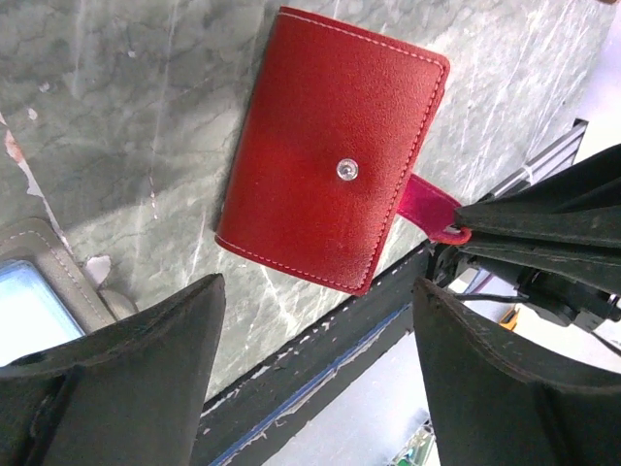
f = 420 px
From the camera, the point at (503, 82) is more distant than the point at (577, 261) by twenty-one centimetres.
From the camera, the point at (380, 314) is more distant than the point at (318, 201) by twenty-one centimetres.
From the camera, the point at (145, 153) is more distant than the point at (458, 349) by seven centimetres.
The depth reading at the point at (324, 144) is seventeen centimetres.
